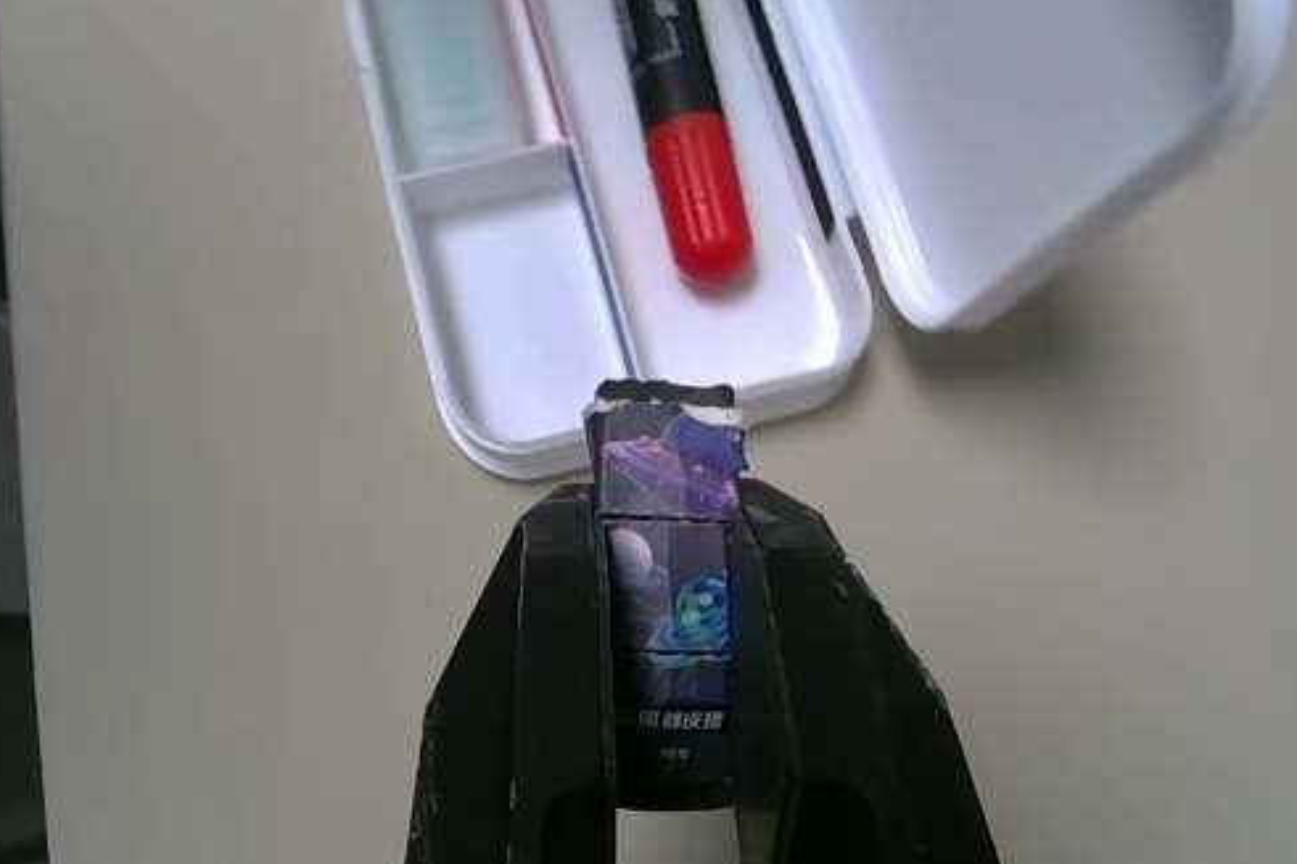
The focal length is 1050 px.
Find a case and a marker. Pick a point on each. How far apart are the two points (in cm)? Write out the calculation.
Case: pixel (983, 35), depth ≈ 17.3 cm
Marker: pixel (690, 154), depth ≈ 21.0 cm
Offset in the image plane ≈ 4.6 cm
Depth offset = 21.0 − 17.3 = 3.7 cm
Distance = √(offset in the image plane² + depth offset²) = √(4.6² + 3.7²) = 5.9 cm
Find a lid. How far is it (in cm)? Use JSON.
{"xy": [1036, 17], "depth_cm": 16.1}
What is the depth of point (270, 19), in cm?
23.4
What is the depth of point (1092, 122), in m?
0.152
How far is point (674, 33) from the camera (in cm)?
21.5
